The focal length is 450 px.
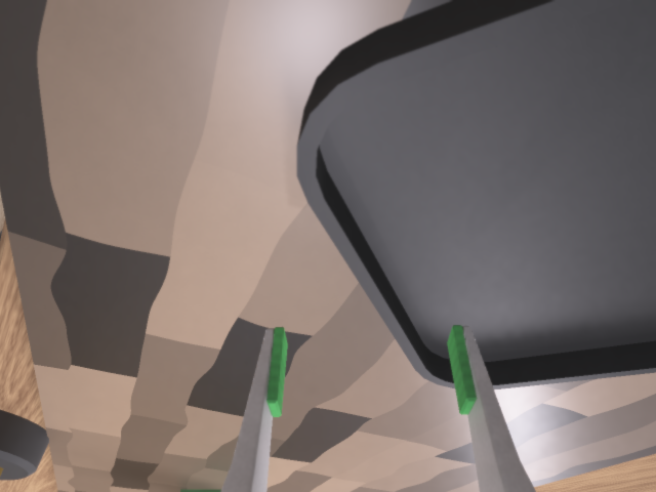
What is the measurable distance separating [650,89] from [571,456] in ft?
0.811

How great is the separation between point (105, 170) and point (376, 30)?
0.240 feet

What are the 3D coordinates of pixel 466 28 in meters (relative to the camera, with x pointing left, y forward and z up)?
(-0.021, 0.068, 0.033)

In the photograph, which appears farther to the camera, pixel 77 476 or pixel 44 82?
pixel 77 476

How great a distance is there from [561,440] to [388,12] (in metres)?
0.245

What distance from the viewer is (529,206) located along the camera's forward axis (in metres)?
0.106

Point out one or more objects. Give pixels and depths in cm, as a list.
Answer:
- tray (560, 182): 10.0 cm

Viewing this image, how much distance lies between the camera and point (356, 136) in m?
0.095

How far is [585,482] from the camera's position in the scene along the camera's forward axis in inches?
11.97

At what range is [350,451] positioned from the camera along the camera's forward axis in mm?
276

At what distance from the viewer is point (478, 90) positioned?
3.33 inches

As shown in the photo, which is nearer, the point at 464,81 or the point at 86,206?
the point at 464,81

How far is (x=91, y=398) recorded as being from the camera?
0.232 metres

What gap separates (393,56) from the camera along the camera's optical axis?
0.236ft

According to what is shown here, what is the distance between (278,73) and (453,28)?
35mm

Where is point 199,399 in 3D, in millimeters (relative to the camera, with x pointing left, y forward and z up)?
(63, 224, -75)

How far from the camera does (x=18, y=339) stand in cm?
19.1
